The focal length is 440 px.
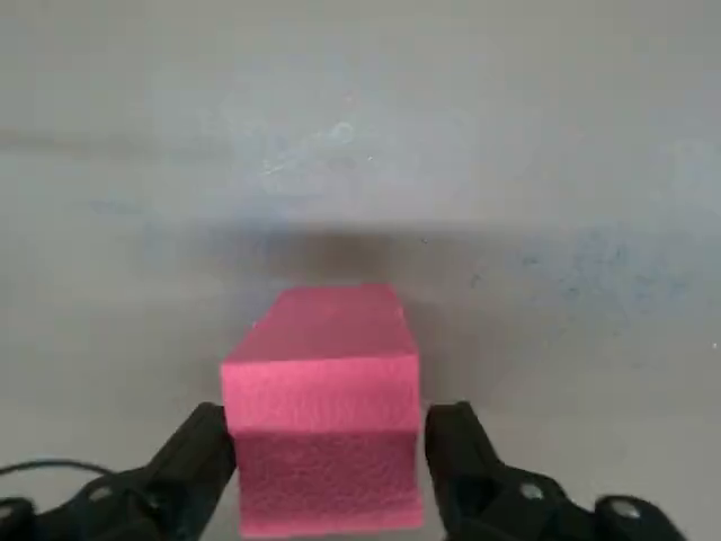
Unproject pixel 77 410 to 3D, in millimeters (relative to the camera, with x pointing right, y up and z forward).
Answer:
(-168, -80, 253)

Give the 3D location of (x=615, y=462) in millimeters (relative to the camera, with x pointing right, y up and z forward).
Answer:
(159, -118, 273)

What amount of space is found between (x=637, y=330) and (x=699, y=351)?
0.139ft

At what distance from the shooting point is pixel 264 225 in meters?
0.240

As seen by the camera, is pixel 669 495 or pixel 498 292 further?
pixel 669 495

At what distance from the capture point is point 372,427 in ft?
0.381

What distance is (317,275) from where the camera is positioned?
0.246 m

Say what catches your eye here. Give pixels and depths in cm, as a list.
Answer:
- red block (328, 418): 11.6 cm

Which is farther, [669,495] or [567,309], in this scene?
[669,495]

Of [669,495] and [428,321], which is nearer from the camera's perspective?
[428,321]

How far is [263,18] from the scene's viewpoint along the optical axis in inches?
8.77

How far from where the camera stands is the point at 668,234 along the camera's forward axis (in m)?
0.250

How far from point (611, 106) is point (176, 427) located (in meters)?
0.308

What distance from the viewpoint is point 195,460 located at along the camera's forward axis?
0.102 m

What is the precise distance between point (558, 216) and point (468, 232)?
0.171 ft

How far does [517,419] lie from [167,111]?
0.267m

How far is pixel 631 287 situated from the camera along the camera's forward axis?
254 mm

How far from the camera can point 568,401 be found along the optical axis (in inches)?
10.42
